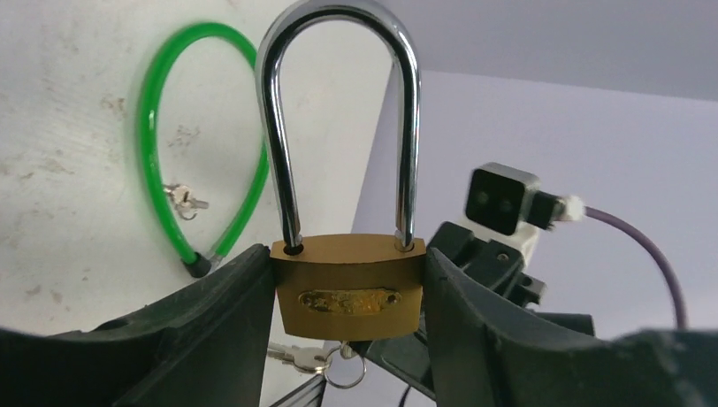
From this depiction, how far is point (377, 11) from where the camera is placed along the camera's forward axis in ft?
0.345

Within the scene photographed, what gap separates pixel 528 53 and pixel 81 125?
2.447 ft

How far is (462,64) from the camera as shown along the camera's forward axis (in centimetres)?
84.1

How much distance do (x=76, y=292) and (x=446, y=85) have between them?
81.0 cm

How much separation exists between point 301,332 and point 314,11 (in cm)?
10.6

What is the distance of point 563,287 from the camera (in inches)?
29.58

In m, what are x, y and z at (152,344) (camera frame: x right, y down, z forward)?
(-0.033, 0.022, 0.060)

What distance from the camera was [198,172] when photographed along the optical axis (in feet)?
1.203

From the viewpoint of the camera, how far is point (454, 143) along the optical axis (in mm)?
859

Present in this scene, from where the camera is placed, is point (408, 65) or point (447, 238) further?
point (447, 238)

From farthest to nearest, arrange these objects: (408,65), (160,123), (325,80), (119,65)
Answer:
(325,80) > (160,123) > (119,65) > (408,65)

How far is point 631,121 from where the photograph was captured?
0.769 meters

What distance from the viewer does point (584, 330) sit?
0.861ft

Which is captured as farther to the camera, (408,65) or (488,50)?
(488,50)

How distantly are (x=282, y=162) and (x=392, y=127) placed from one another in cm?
79.9

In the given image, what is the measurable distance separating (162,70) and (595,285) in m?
0.801

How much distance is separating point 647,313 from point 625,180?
25.9cm

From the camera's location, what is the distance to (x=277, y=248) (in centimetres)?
14.1

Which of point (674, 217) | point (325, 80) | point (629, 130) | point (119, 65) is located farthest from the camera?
point (629, 130)

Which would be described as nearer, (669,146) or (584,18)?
(584,18)

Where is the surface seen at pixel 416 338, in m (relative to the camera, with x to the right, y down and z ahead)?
(0.029, 0.068, 0.193)

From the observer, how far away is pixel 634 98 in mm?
775

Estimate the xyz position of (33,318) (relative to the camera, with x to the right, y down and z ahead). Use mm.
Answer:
(-216, 76, 250)
